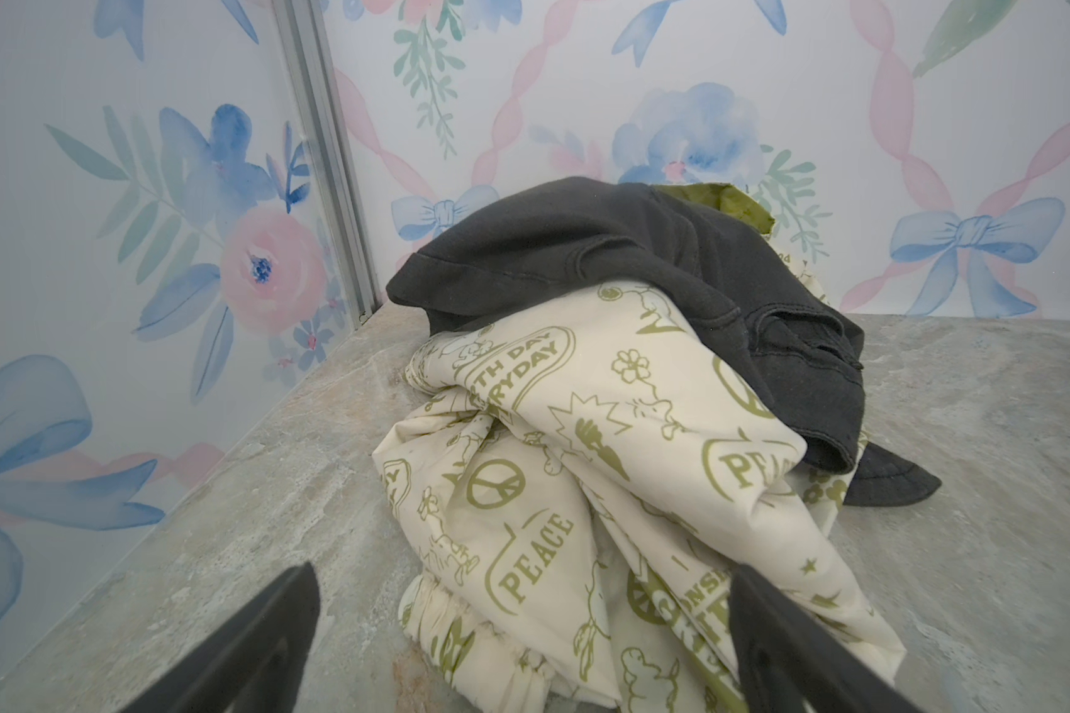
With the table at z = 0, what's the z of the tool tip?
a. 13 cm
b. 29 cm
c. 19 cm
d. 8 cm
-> a.
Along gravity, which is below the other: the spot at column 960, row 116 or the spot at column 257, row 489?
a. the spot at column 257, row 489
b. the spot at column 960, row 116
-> a.
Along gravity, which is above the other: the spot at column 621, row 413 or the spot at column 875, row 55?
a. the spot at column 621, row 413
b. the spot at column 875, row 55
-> b.
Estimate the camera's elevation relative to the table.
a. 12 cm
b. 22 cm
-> b.
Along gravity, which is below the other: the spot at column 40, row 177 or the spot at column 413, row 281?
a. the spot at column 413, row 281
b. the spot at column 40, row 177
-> a.
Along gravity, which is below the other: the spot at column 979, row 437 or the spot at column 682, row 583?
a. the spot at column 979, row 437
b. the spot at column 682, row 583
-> a.
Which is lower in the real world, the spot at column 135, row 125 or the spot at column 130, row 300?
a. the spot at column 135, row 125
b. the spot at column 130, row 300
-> b.
